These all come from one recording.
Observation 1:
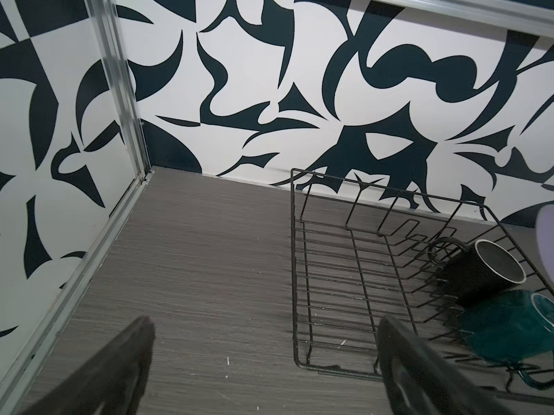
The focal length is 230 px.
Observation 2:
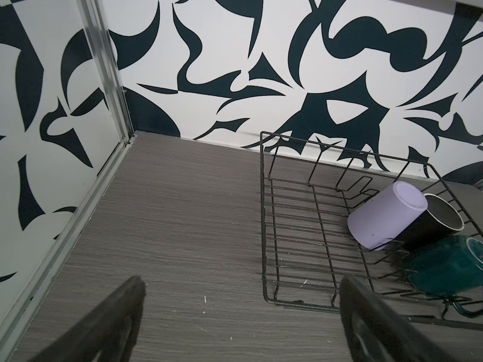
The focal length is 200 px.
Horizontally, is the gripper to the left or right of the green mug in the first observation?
Left

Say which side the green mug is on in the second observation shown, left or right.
Right

